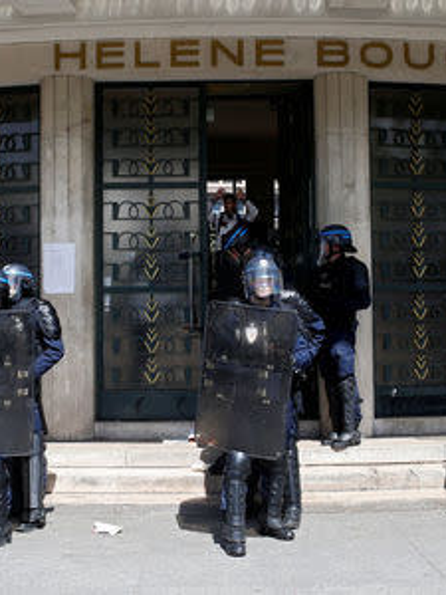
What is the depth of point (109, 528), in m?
6.008
